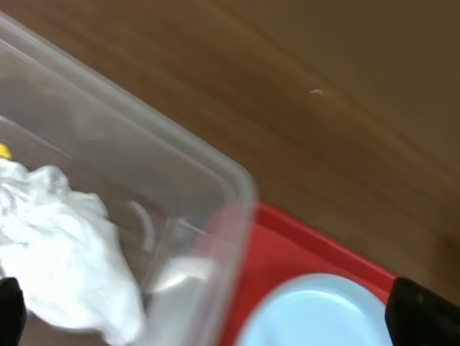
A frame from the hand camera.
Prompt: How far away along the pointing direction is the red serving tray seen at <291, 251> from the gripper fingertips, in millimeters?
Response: 185 mm

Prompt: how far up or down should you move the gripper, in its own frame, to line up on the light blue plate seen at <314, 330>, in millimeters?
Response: down by 183 mm

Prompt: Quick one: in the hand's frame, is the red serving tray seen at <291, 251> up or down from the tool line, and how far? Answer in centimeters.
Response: down by 13.6 cm

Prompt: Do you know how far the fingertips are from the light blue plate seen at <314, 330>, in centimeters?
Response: 24.7 cm

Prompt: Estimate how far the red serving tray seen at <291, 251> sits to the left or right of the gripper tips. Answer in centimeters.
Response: right by 7.1 cm

